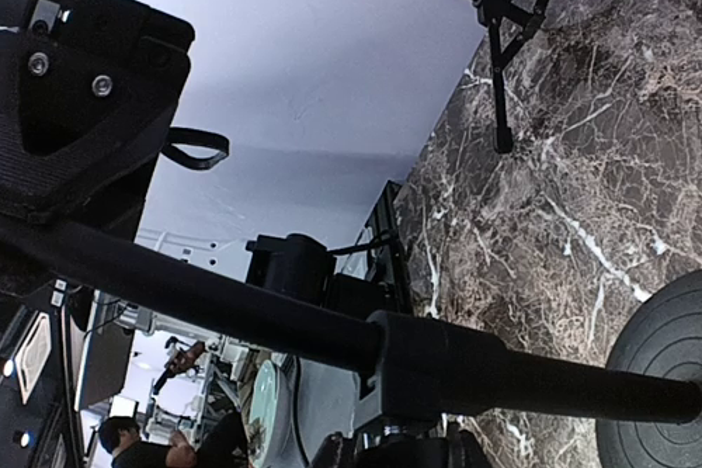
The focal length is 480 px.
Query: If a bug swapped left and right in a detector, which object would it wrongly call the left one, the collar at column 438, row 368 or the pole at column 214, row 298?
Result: The collar
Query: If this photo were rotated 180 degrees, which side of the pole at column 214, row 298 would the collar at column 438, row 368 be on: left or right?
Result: Left
